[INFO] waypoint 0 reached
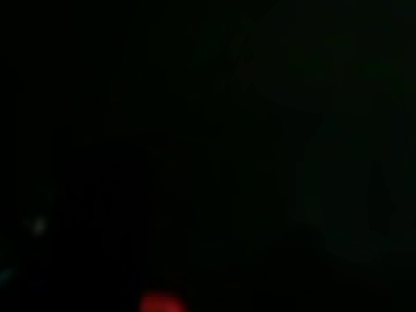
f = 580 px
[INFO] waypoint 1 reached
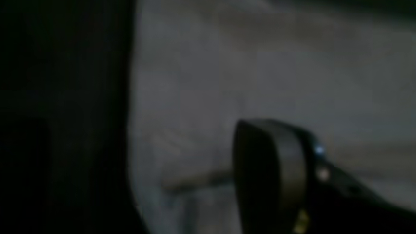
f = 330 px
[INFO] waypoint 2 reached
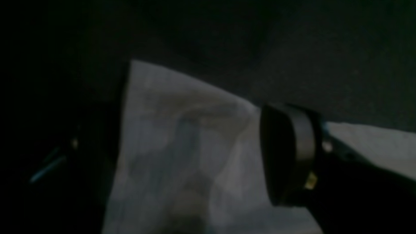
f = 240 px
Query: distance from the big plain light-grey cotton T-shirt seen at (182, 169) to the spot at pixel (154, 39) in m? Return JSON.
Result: {"answer_m": 0.064}
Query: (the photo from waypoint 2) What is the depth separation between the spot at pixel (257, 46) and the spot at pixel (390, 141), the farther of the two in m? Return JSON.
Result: {"answer_m": 0.034}
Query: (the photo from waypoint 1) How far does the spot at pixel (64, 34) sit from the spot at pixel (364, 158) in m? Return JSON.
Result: {"answer_m": 0.190}
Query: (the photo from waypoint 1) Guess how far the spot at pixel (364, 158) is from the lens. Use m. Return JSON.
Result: {"answer_m": 0.220}
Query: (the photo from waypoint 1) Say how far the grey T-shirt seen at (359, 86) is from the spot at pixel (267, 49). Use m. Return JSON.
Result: {"answer_m": 0.063}
